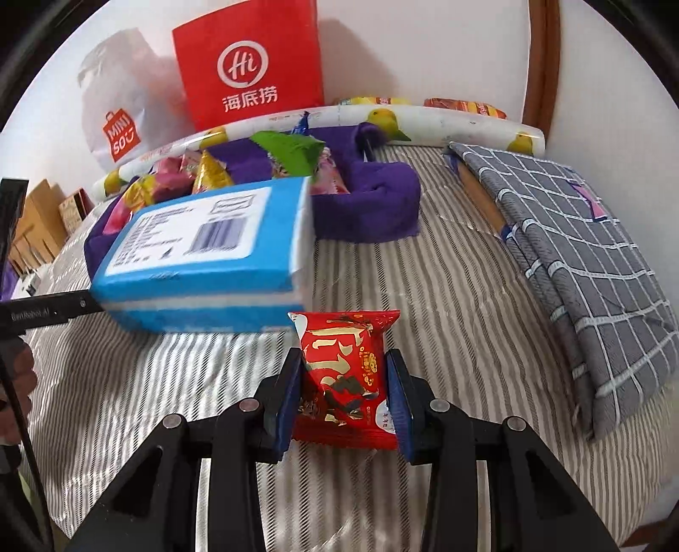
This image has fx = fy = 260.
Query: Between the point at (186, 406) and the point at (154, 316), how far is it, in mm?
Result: 62
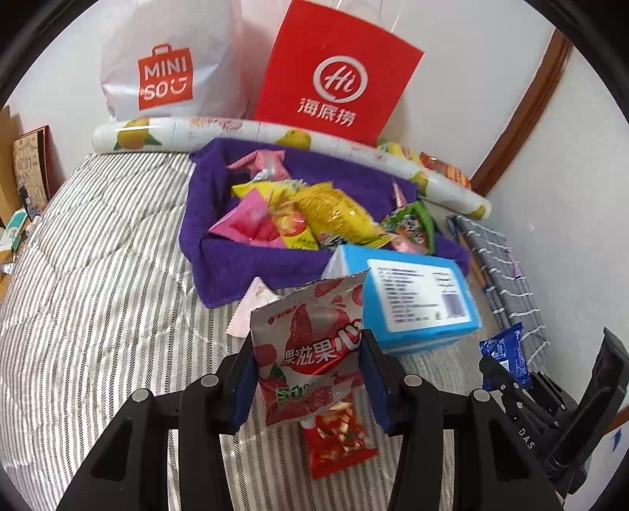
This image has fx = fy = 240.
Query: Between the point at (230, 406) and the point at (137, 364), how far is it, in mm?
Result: 129
